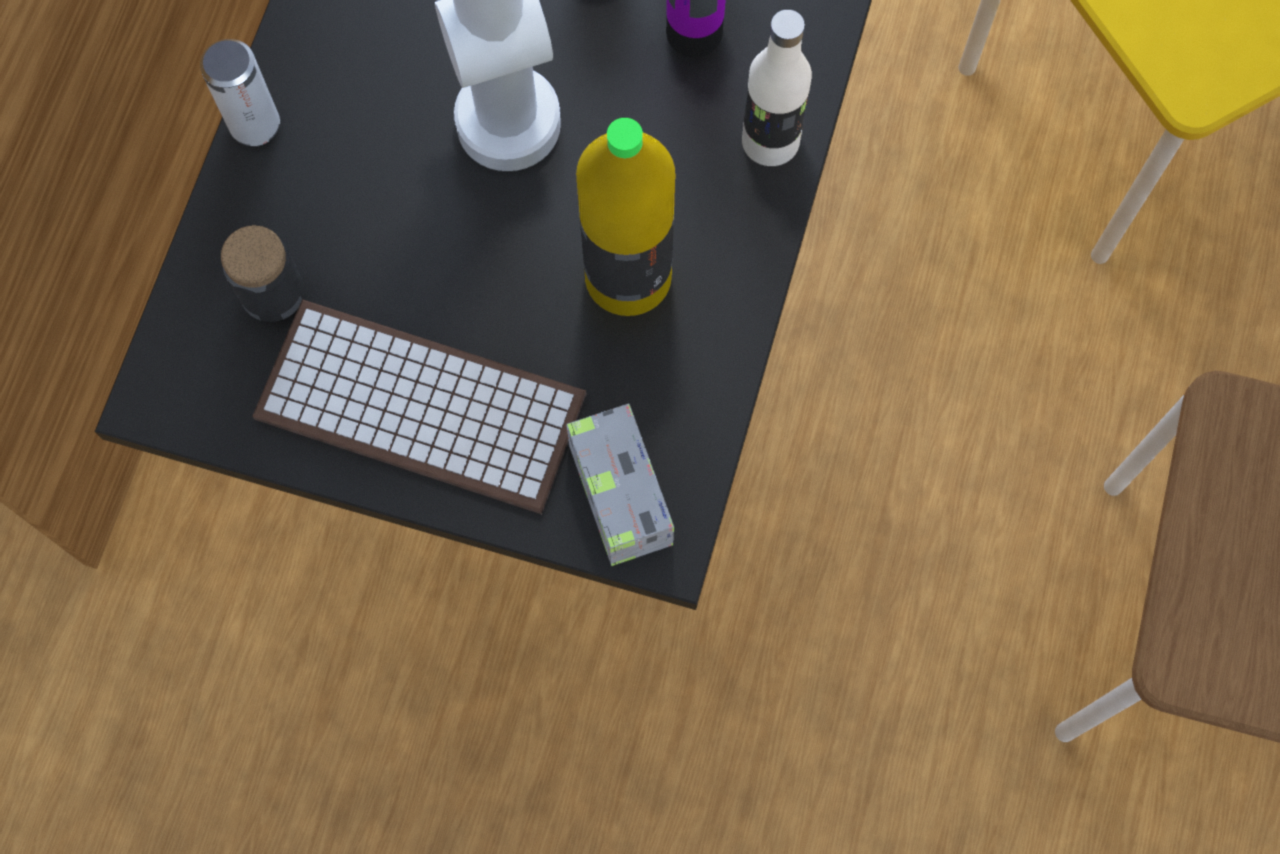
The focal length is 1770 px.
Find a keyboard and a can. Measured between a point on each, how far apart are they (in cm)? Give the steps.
Keyboard: at (420, 406), depth ≈ 172.9 cm
Can: at (240, 92), depth ≈ 172.4 cm
Gap in the image plane ≈ 35.3 cm
Depth gap = 172.9 - 172.4 = 0.5 cm
Distance = √(gap in the image plane² + depth gap²) = √(35.3² + 0.5²) = 35.3 cm
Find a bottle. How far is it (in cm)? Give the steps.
Position in the image: (777, 94)
Edge pixels: (748, 83), (808, 92)
Apparent span = √((808 - 748)² + (92 - 83)²) = 61 px
Actual span ≈ 5.7 cm
Depth = focal length · actual span / apparent span = 1770 · 5.7 / 61 = 165.4 cm
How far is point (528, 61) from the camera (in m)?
1.65
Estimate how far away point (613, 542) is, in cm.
163.0
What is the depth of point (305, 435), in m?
1.73
